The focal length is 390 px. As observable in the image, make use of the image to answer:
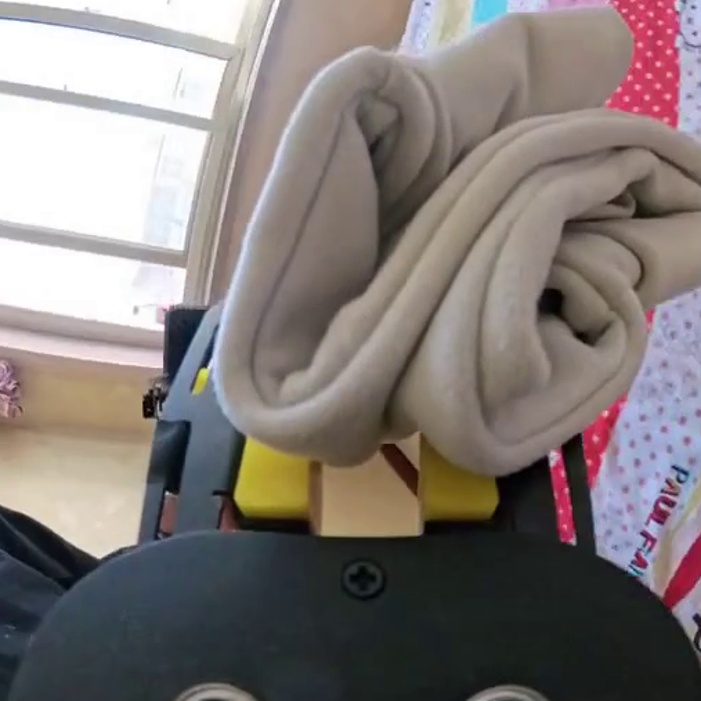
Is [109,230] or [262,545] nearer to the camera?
[262,545]

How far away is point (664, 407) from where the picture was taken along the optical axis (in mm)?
245

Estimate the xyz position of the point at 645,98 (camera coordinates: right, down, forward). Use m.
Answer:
(0.277, -0.218, 0.241)

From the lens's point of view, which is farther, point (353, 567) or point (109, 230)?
point (109, 230)

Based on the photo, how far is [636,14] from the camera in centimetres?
21.8

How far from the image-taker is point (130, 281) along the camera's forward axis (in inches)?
40.79

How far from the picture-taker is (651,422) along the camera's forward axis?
0.26 m

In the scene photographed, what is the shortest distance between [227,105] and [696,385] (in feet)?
3.80

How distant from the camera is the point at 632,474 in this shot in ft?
0.87

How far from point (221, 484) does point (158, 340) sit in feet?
3.76

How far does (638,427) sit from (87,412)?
125.5 centimetres

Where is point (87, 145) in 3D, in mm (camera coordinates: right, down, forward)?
(-749, -537, 831)

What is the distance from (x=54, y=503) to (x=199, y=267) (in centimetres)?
73.9

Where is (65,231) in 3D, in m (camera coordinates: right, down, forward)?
(-0.824, -0.304, 0.897)

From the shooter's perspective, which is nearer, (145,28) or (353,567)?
(353,567)

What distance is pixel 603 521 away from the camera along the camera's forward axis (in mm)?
283

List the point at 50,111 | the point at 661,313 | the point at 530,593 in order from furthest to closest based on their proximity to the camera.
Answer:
the point at 50,111, the point at 661,313, the point at 530,593

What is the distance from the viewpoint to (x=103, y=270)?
3.250ft

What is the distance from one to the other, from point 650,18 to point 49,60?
1326 millimetres

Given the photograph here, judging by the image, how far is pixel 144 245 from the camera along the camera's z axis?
1.01m

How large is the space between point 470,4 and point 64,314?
1.24 meters

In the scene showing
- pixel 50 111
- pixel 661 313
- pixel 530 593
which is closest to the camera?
pixel 530 593

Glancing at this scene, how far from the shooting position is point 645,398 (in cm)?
26.1
